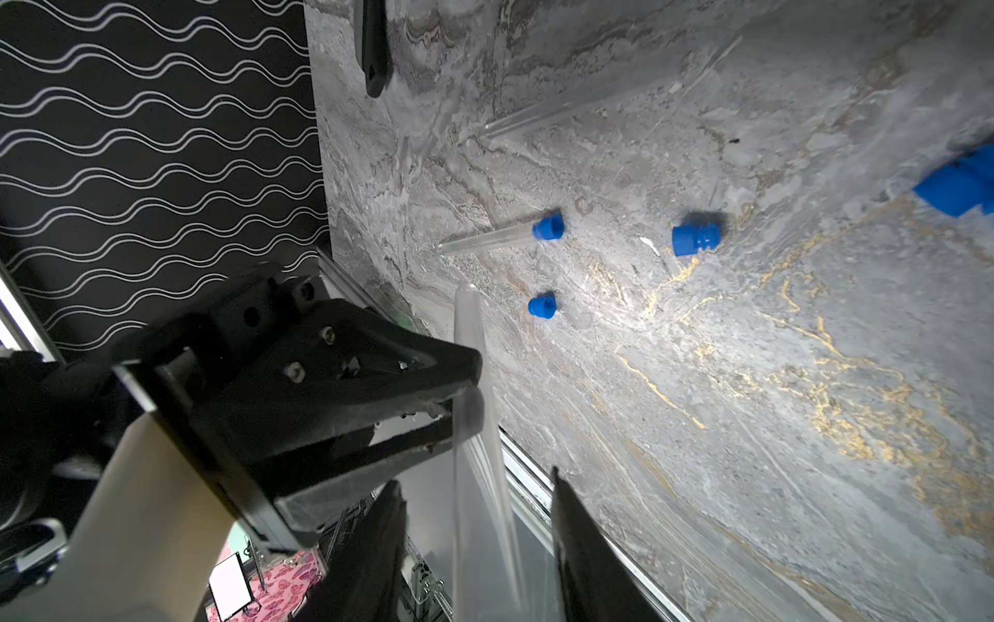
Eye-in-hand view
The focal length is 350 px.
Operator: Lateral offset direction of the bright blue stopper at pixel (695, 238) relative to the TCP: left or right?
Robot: right
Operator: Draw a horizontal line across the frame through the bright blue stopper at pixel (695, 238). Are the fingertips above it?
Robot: no
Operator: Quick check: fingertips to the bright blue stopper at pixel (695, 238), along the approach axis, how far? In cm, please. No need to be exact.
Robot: 12 cm
